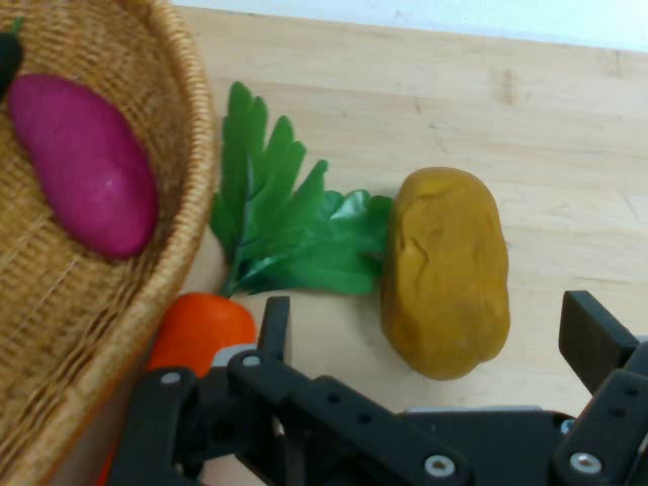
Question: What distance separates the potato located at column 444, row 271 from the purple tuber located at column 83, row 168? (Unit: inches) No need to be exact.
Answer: 6 in.

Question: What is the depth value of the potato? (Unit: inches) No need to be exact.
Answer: 10 in.

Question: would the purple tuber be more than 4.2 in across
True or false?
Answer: False.

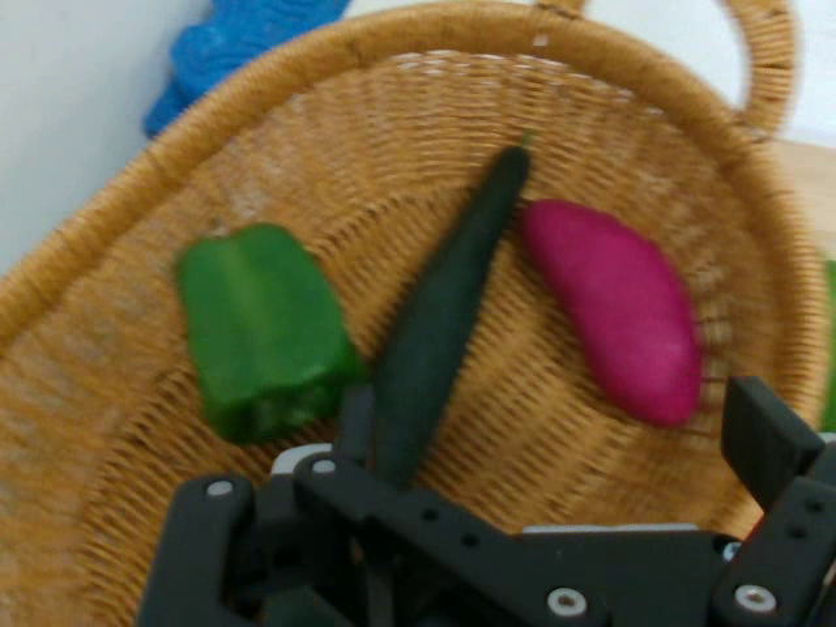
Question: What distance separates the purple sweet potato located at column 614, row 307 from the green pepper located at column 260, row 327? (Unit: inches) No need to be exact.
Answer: 5 in.

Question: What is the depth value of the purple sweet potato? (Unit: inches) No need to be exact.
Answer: 12 in.

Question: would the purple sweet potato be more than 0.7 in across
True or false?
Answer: True.

